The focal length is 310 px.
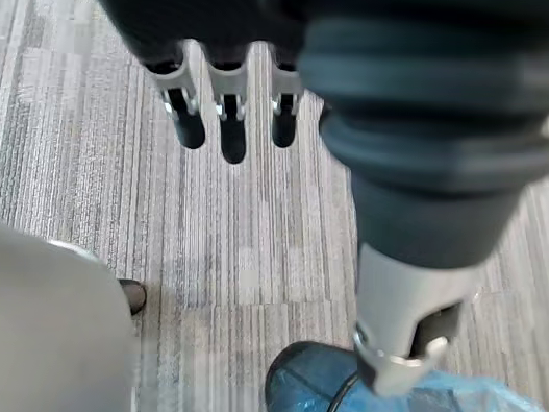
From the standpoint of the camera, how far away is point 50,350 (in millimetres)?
106

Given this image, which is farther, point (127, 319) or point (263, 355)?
point (263, 355)

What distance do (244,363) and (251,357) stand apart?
1.7cm

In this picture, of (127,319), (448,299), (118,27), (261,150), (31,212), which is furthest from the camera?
(261,150)

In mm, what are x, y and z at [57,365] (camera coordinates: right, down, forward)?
(-76, 56, 108)

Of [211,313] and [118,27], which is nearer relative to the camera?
[118,27]

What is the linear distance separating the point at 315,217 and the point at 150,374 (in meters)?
0.42

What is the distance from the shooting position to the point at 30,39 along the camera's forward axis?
55.5cm

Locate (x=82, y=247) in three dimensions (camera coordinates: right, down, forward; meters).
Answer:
(-0.313, 0.068, 0.506)

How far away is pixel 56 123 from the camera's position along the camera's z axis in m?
0.54

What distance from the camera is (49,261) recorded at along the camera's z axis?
12.4 cm

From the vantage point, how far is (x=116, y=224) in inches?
21.00

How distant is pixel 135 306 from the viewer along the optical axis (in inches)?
19.57

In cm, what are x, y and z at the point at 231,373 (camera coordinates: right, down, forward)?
(-7.5, 29.5, 54.7)

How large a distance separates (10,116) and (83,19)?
232 millimetres

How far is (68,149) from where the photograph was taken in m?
0.54

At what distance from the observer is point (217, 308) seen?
56.3 cm

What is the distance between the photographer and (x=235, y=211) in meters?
0.62

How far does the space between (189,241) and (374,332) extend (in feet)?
1.74

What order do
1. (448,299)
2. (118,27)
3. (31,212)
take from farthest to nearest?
(31,212), (118,27), (448,299)

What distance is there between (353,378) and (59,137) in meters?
0.58

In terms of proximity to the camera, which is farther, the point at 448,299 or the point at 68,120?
the point at 68,120

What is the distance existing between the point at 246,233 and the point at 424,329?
55.7 cm
